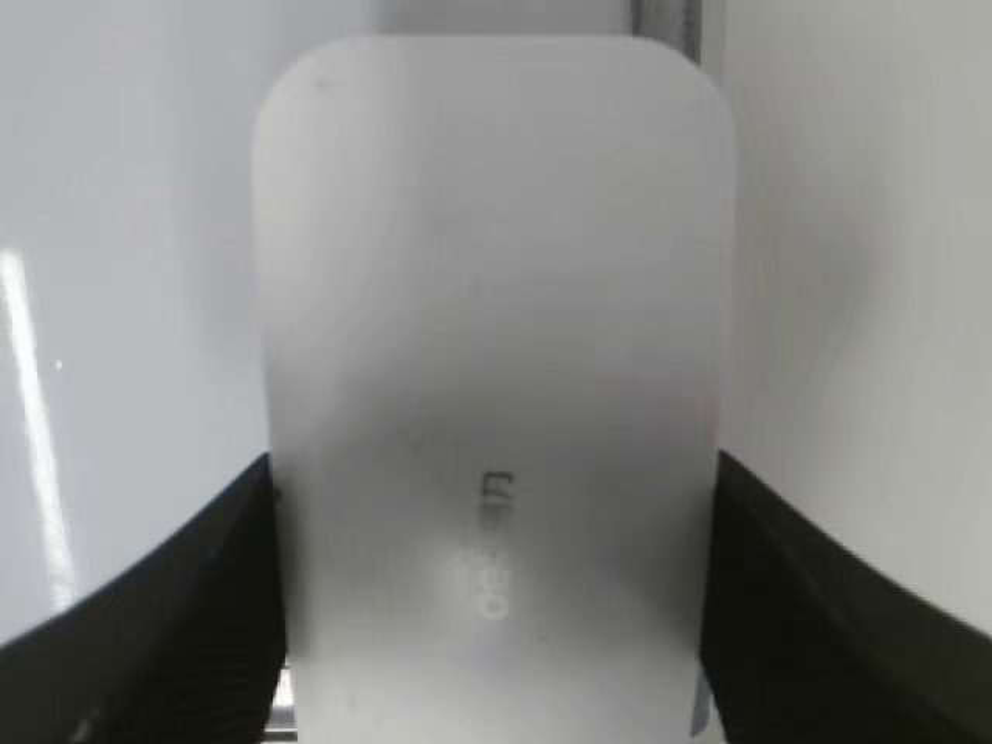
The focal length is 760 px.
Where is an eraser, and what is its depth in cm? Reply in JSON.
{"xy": [492, 403], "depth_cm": 10.4}
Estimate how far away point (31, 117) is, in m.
0.171
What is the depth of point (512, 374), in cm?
10.4
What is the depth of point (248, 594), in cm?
9.4
